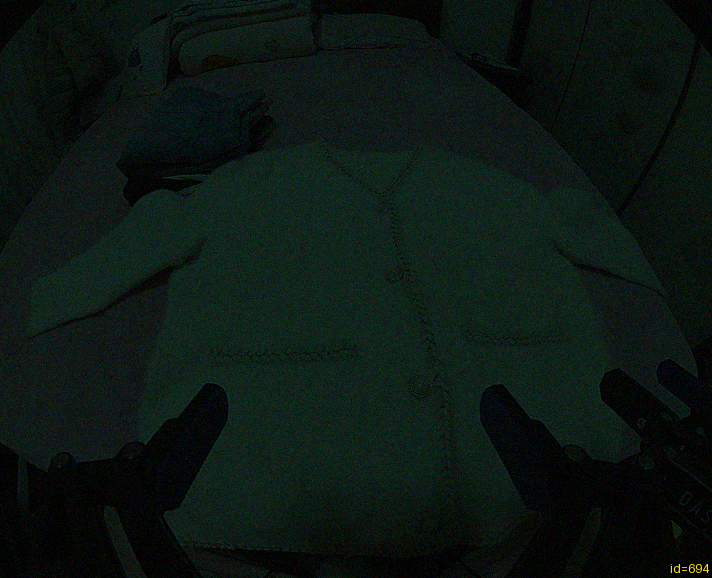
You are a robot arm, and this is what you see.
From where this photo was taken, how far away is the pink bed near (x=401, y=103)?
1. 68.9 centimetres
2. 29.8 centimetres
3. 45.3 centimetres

1

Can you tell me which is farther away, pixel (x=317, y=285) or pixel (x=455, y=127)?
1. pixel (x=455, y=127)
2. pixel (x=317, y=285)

1

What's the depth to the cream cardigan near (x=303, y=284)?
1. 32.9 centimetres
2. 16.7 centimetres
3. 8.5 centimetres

1

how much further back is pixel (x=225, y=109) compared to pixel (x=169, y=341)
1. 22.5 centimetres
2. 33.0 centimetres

1

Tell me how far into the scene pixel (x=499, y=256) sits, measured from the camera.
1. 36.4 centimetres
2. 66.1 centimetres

1

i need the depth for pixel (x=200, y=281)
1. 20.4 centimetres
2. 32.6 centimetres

2

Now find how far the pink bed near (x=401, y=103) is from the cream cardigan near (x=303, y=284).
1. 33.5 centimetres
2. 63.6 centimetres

2

